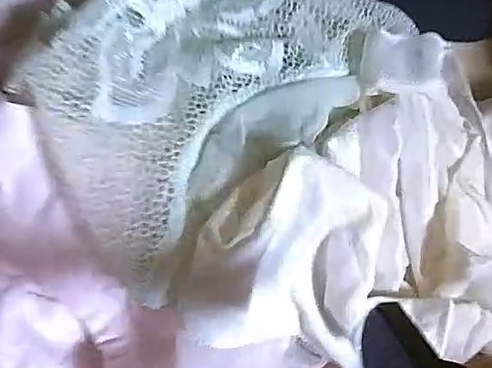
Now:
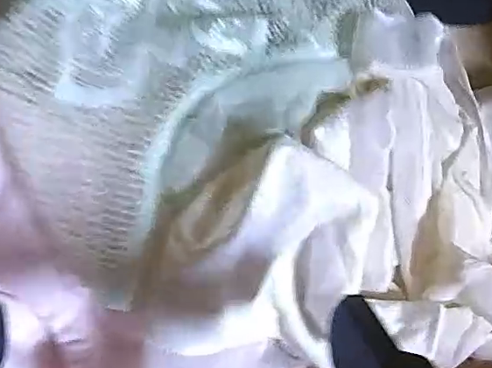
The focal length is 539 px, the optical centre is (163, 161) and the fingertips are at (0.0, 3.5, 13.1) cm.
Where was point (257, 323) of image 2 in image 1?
[279, 321]
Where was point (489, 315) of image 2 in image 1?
out of view
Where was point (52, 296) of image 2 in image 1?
[90, 298]
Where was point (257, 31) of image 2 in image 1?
[274, 53]
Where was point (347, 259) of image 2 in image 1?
[361, 259]
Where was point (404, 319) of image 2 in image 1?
[415, 315]
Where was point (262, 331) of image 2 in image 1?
[284, 328]
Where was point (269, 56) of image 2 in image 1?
[284, 75]
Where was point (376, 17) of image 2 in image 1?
[382, 36]
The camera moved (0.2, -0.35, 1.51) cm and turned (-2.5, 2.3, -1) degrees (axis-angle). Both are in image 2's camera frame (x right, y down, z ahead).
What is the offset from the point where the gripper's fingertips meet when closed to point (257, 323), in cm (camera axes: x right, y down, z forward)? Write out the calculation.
Match in image 1: (279, 321)
Lens distortion: small
Without the rotation = (279, 321) rotated by (2.5, -2.3, 1) degrees = (253, 296)
Parallax in y = 296 - 323 = -27 px
Pixels from centre = 296 - 161 = 135 px
Depth = (focal length × move down - pixels from centre × move ahead) / parallax = (539 × (-0.35) - 135 × 1.51) / (-27) = (-188.65 - 203.85) / (-27) = -392.5 / (-27) = 14.5 cm
Right of the camera ≈ 2.7 cm
Down from the camera ≈ 4.6 cm
Offset = (right, down, depth) - fingertips = (2.7, 4.6, 14.5) - (0.0, 3.5, 13.1) = (2.7, 1.1, 1.4) cm
Would closing now pinch that exact spot? maybe
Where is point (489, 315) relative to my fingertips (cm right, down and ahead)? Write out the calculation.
Match in image 1: out of view, so can't triangulate
Depth ≈ 14.8 cm
Right of the camera ≈ 10.7 cm
Down from the camera ≈ 5.0 cm
Offset = (right, down, depth) - fingertips = (10.7, 5.0, 14.8) - (0.0, 3.5, 13.1) = (10.7, 1.5, 1.7) cm
Would closing now pinch that exact spot? no
